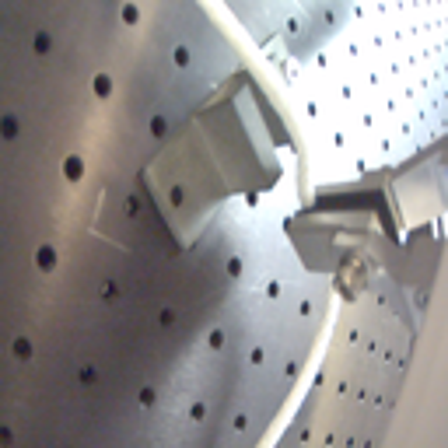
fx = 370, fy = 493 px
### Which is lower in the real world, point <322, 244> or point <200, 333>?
point <200, 333>

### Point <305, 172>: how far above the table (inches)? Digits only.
1.4

